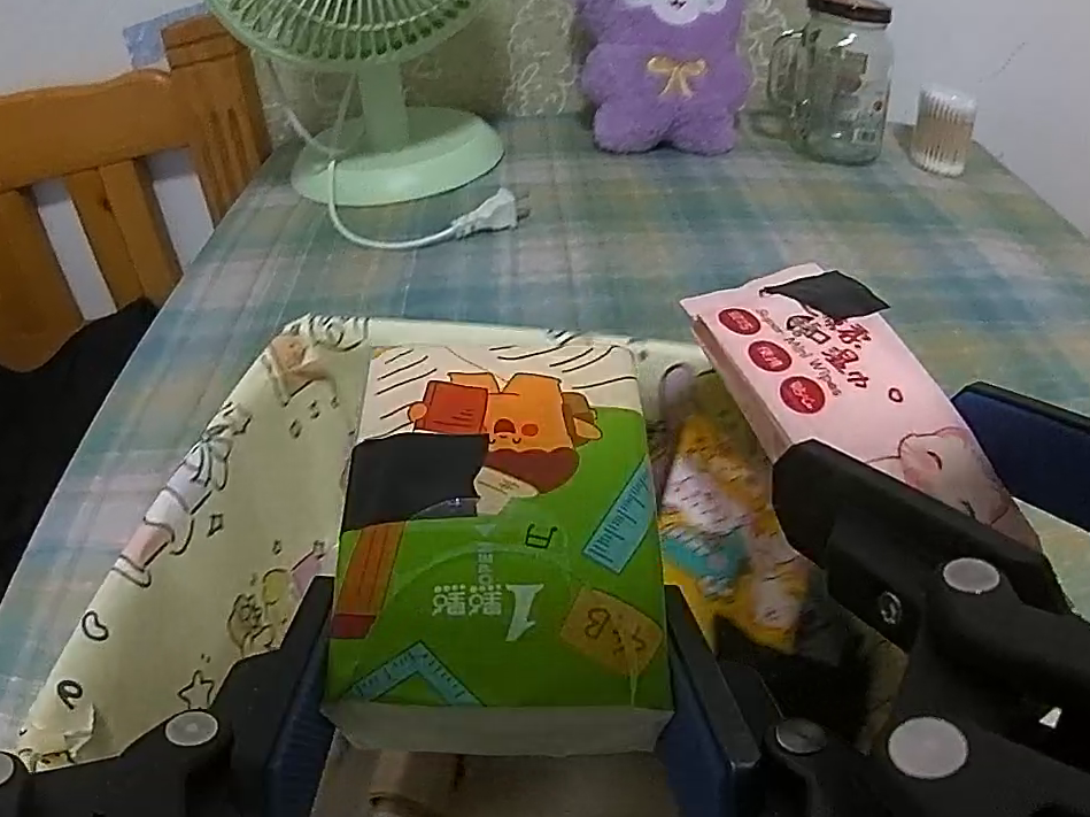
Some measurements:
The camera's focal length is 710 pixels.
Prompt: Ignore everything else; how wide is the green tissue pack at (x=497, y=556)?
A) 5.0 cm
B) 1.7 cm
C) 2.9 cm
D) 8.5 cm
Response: A

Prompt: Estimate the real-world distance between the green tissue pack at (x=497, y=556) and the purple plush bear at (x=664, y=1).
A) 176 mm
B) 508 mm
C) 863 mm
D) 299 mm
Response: B

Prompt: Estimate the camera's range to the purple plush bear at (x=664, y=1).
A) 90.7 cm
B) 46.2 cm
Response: B

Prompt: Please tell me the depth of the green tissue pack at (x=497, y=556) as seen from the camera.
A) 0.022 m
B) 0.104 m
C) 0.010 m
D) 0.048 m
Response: B

